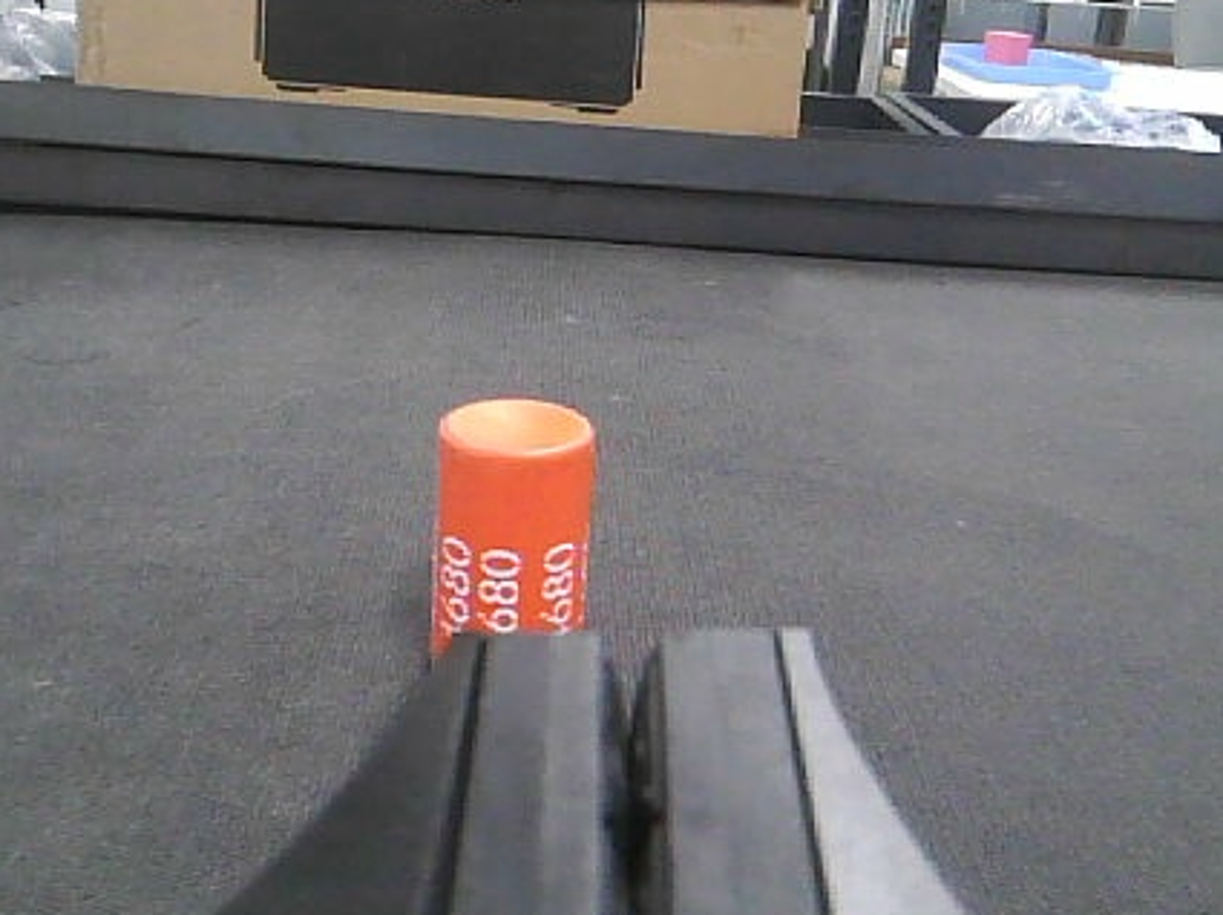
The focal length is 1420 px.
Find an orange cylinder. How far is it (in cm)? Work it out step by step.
Position in the image: (516, 456)
Opposite edges: (439, 524), (589, 531)
Size in pixels = √((589 − 439)² + (531 − 524)²) = 150 px
Actual size ≈ 4.3 cm
Distance = focal length × actual size / size in pixels = 1420 × 4.3 / 150 = 40.7 cm
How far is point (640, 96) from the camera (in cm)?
90.5
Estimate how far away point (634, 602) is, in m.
0.475
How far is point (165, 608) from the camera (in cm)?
45.1
